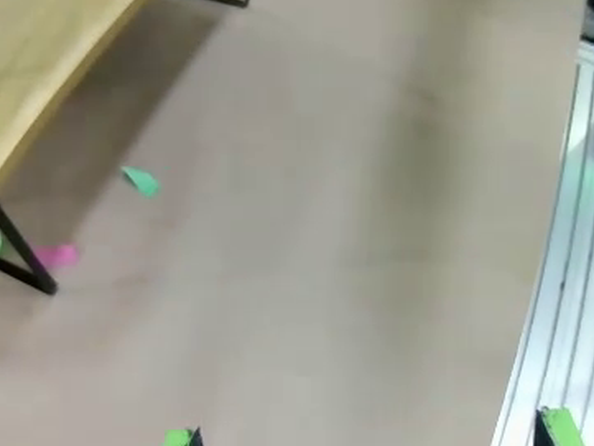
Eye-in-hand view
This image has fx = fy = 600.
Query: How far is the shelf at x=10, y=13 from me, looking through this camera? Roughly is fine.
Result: about 44 cm
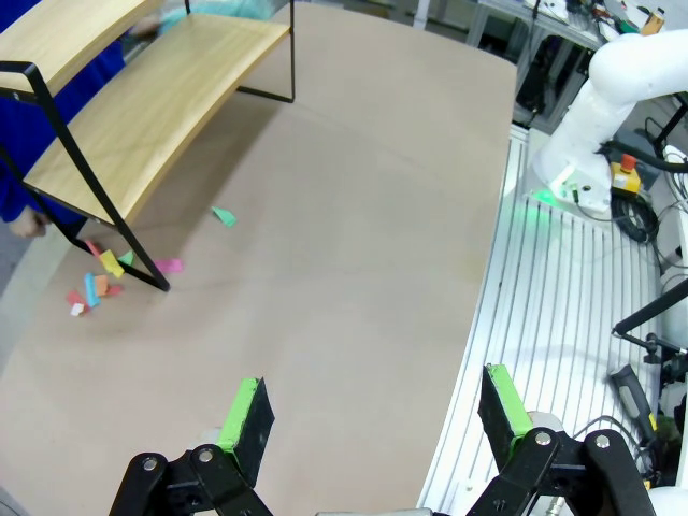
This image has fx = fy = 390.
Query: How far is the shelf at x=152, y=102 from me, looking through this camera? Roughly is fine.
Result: about 42 cm
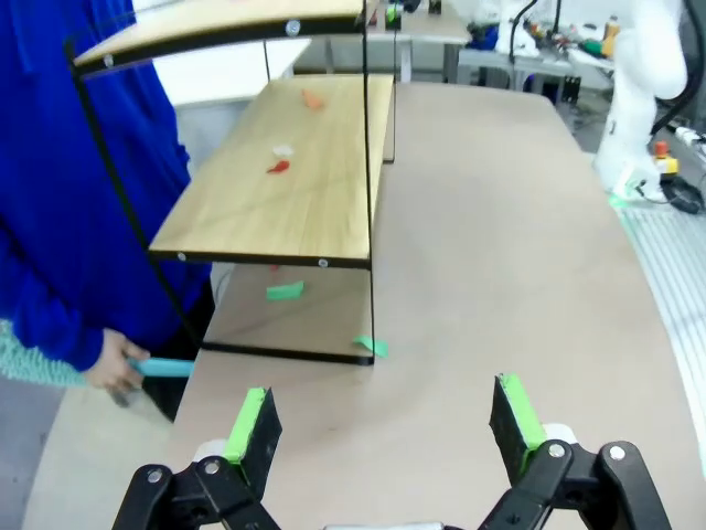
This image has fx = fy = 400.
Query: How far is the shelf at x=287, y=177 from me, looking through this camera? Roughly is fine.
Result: about 38 cm
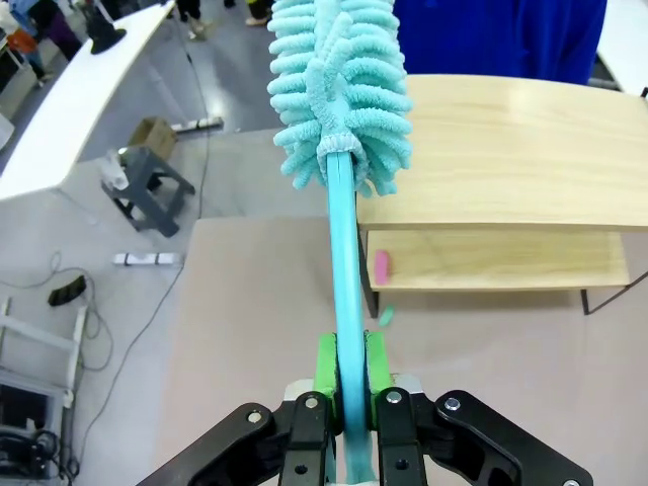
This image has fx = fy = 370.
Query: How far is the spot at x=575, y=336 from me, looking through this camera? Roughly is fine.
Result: about 54 cm
